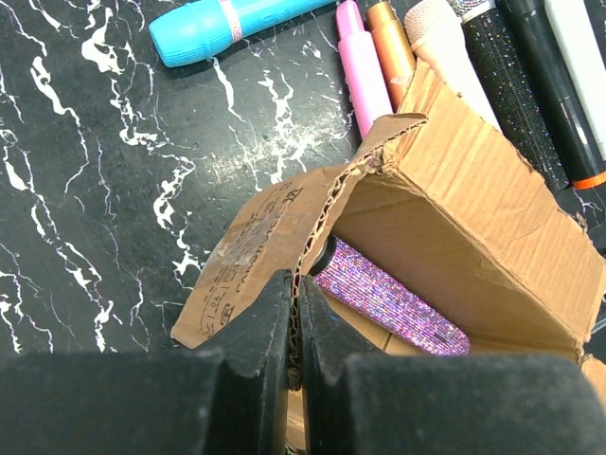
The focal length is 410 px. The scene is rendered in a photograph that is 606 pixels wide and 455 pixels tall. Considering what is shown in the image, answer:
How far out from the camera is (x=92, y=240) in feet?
1.167

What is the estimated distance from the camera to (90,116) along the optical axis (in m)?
0.356

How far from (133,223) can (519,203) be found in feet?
1.003

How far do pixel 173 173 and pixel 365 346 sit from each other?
0.322 meters

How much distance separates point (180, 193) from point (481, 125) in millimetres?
253

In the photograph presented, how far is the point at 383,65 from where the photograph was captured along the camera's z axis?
0.383 m

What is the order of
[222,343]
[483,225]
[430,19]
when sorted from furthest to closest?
[430,19] → [483,225] → [222,343]

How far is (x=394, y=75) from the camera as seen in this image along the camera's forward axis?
1.244 feet

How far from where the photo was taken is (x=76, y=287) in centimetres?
35.3

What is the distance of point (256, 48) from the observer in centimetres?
38.3

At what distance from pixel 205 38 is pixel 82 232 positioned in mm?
197

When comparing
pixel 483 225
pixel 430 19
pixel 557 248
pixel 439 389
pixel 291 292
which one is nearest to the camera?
pixel 439 389

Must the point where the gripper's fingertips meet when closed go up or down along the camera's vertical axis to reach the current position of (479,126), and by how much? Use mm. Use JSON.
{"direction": "up", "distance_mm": 78}

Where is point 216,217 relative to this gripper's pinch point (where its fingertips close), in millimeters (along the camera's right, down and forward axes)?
(-76, -28, 226)

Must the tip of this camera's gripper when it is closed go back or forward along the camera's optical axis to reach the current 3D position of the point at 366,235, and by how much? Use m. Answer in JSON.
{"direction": "forward", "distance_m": 0.154}

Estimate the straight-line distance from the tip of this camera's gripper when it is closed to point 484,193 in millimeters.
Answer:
154

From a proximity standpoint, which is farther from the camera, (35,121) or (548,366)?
(35,121)

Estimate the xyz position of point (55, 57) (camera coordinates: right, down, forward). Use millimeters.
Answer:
(-215, -148, 352)

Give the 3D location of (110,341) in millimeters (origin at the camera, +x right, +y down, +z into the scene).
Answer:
(-170, 101, 357)

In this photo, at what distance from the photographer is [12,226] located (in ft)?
1.130

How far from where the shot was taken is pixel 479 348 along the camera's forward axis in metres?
0.380

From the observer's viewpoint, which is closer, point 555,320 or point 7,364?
point 7,364

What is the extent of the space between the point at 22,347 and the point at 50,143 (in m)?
0.177

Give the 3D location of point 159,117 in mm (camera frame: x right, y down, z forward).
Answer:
(-129, -99, 367)

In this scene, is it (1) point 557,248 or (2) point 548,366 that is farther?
(1) point 557,248

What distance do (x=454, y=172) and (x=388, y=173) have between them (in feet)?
0.142

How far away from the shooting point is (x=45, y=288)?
0.349 m
